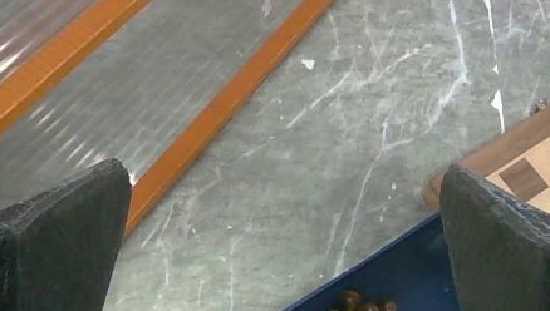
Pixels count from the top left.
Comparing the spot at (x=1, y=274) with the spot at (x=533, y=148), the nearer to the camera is the spot at (x=1, y=274).
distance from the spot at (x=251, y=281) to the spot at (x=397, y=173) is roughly 15 cm
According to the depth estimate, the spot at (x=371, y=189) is 45 cm from the camera.
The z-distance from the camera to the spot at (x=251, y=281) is 41 cm.
